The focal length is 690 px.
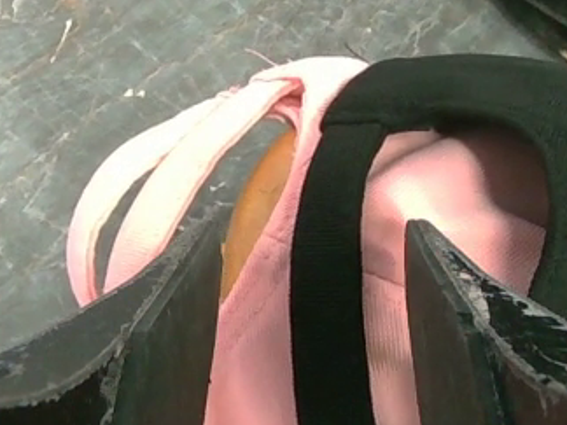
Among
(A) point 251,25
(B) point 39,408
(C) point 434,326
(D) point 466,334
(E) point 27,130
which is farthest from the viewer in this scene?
(A) point 251,25

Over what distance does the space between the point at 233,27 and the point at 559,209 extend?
34.6 centimetres

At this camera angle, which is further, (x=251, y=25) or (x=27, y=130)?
(x=251, y=25)

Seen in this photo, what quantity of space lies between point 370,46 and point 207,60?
0.122 meters

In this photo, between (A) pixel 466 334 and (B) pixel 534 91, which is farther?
(B) pixel 534 91

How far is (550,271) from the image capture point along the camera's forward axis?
0.147 meters

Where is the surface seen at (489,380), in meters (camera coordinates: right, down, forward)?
(0.023, 0.018, 0.076)

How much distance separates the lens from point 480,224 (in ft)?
0.519

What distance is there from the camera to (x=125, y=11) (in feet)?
1.437

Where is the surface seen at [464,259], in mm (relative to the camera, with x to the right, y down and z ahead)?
(31, 8, 115)

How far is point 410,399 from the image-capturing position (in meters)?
0.151

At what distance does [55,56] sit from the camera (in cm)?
41.3

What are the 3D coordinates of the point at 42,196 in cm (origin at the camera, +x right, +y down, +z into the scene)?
(-13.2, -0.9, 38.3)

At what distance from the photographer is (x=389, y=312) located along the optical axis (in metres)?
0.154

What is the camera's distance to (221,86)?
437 mm

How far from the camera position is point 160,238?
17.8 centimetres

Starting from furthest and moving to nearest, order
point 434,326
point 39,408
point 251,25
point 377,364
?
point 251,25
point 377,364
point 434,326
point 39,408

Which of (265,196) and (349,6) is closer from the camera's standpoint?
(265,196)

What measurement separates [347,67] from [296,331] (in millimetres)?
83

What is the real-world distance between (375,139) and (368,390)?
5.8 centimetres

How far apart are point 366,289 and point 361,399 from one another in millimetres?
24

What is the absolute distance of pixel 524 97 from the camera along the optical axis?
164 millimetres

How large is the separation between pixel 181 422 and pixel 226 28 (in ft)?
1.252
